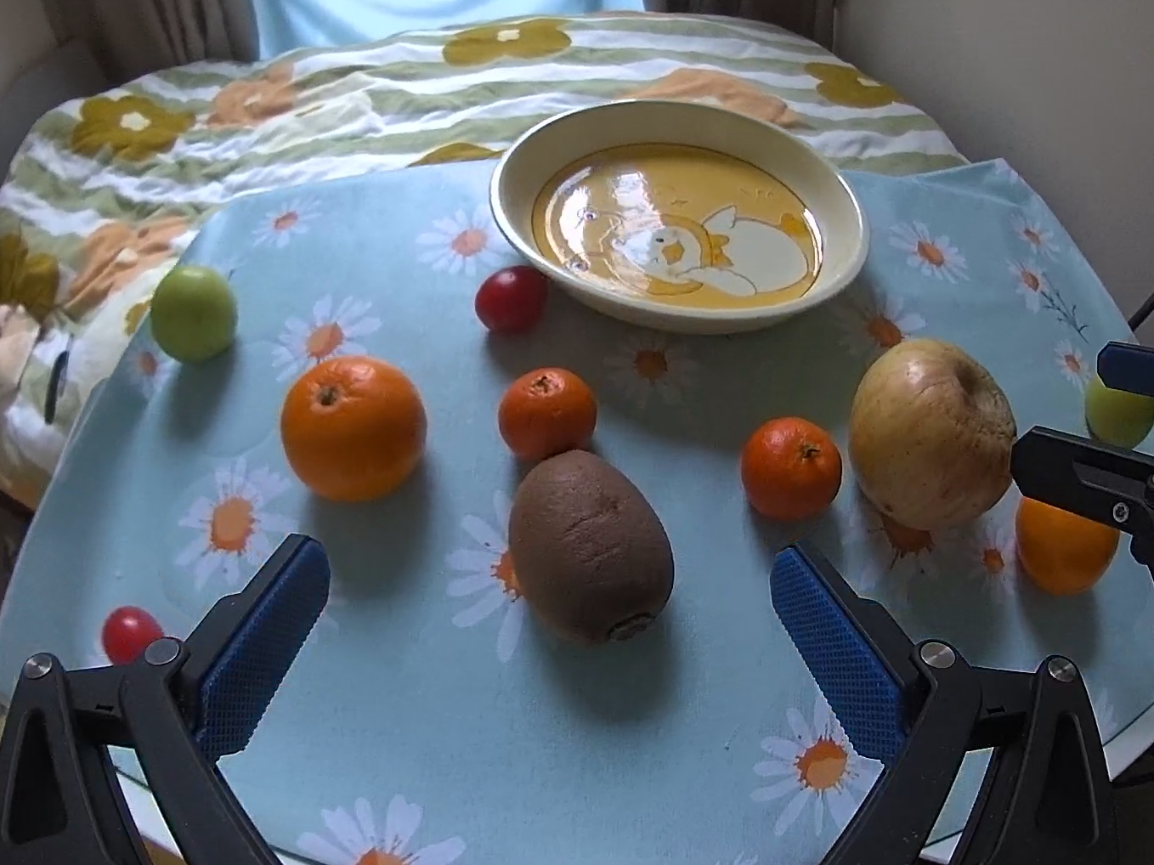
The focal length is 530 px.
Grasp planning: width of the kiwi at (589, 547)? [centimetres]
About 4.9 cm.

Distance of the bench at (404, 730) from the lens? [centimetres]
About 14.7 cm.

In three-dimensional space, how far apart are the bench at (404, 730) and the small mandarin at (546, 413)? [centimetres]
About 12.5 cm.

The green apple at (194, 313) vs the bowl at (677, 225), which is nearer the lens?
The green apple.

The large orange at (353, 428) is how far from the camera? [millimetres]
About 171 mm.

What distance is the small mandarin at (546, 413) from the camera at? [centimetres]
About 18.3 cm.

